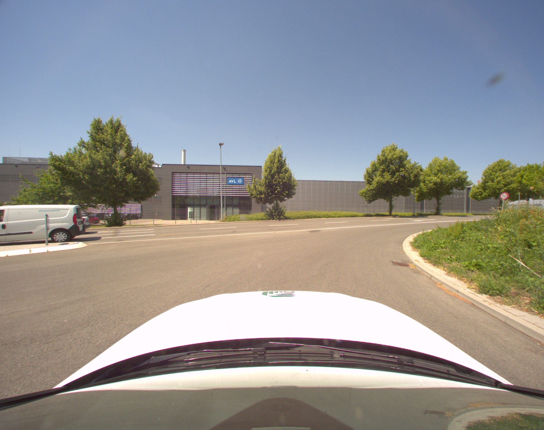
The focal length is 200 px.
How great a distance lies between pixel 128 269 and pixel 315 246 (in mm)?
6675

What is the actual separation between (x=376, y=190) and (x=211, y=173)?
31.8 m

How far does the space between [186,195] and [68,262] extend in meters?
39.6

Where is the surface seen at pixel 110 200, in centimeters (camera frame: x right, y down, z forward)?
(-1648, -128, 2030)

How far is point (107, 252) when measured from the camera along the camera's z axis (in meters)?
7.84

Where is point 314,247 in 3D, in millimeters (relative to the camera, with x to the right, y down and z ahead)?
(1620, 1414, 8550)

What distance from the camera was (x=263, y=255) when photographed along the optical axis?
722 centimetres

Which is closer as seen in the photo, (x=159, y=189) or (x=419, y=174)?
(x=159, y=189)

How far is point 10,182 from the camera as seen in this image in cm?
4440

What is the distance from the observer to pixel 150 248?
8417 millimetres

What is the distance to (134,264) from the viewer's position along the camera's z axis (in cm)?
596

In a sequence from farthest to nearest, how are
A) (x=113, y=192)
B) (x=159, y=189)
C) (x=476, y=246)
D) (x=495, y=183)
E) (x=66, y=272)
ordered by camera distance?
(x=495, y=183) > (x=159, y=189) > (x=113, y=192) > (x=476, y=246) > (x=66, y=272)

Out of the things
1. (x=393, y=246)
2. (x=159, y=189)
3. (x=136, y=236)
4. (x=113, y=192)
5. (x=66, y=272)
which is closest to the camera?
(x=66, y=272)

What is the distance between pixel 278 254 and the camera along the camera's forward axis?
288 inches

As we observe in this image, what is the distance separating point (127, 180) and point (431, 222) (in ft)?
92.2

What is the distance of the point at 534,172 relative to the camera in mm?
31970

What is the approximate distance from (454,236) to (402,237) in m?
3.22

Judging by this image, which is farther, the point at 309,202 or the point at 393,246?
the point at 309,202

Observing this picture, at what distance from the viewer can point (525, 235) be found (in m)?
6.53

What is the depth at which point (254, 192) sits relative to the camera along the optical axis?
22.7m

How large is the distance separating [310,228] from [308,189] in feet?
96.9

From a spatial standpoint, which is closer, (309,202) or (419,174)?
(419,174)

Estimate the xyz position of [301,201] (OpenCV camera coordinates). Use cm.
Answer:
(566, -259, 4483)
